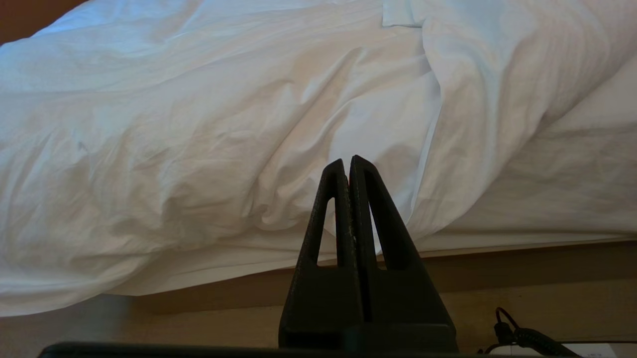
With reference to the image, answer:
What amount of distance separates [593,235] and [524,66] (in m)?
0.345

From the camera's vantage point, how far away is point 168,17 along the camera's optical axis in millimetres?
645

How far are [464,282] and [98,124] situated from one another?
69.7 centimetres

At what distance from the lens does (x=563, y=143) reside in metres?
0.416

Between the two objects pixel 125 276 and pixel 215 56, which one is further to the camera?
pixel 215 56

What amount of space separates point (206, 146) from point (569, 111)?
1.455 feet

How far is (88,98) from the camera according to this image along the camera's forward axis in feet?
1.374

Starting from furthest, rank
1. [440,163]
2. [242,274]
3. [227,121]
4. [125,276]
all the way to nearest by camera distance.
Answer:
1. [242,274]
2. [125,276]
3. [227,121]
4. [440,163]

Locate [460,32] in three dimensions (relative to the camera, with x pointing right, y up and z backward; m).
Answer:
(0.177, 0.189, -0.405)

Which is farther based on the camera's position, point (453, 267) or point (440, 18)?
point (453, 267)

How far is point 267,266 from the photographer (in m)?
0.537

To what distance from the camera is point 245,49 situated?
481mm

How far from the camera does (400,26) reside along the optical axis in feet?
1.560

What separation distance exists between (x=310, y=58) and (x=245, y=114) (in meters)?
0.105

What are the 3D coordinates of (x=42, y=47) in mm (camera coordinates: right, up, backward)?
(-479, 234, -559)

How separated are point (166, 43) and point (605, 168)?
26.89 inches

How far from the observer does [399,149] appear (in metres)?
0.338

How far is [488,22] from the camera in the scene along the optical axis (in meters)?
0.396

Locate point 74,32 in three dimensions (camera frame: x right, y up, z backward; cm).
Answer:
(-46.5, 28.5, -61.4)

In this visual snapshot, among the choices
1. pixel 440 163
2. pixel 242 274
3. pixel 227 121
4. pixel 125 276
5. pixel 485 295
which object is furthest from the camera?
pixel 485 295

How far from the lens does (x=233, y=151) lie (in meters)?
0.360

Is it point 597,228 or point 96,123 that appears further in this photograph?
point 597,228

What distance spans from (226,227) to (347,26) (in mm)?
350
